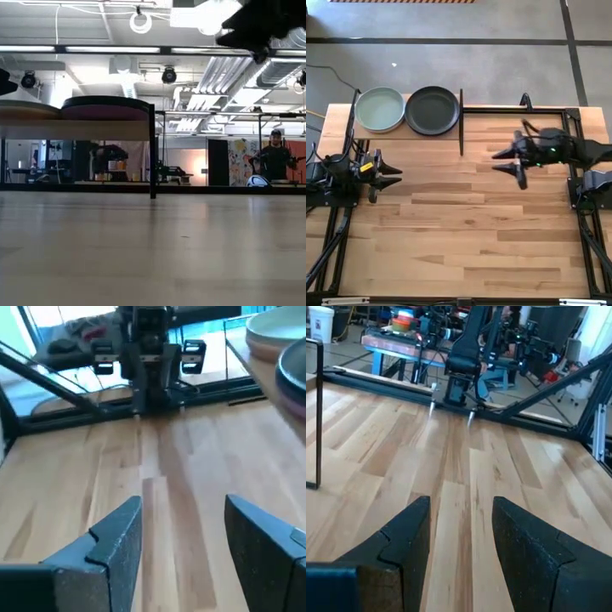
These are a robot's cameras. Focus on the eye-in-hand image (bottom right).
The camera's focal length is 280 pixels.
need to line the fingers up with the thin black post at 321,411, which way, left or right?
Easy: left.

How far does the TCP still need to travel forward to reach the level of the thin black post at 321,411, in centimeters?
About 20.8 cm.

